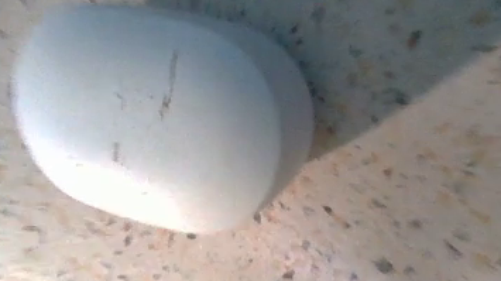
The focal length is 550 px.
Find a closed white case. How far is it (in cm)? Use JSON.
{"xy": [155, 132], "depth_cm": 9.8}
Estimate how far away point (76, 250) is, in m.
0.147
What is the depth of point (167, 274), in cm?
14.0
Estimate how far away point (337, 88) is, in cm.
11.4
